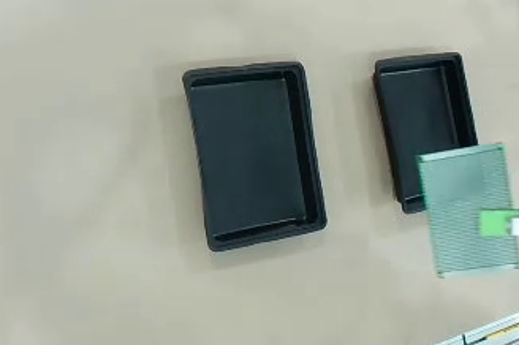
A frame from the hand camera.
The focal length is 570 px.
Question: Give the true size of the board at (459, 201) along its longest axis.
Answer: Maybe 11.4 cm.

Question: From where this photo was taken, how far away is the board at (459, 201)?
Answer: Roughly 51.4 cm from the viewpoint.

Question: Give me the width of the board at (459, 201), please.
Answer: Close to 8.1 cm.

